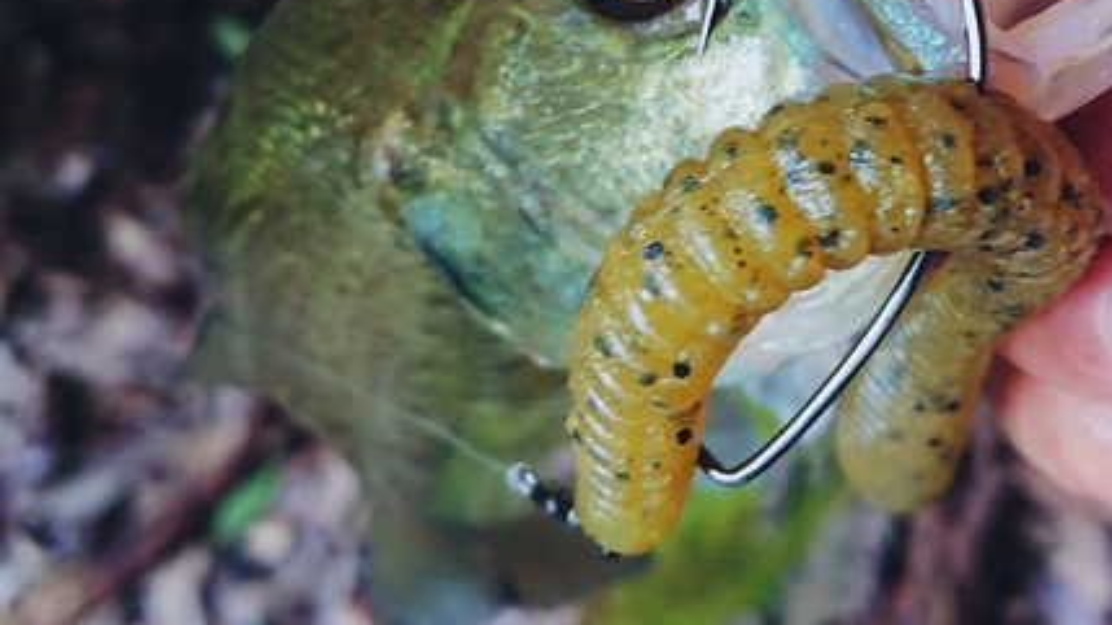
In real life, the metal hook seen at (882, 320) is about 4.6 centimetres long.
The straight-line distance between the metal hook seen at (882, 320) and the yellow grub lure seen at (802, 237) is 1.3 centimetres.
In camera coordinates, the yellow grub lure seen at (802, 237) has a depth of 12.3 centimetres.
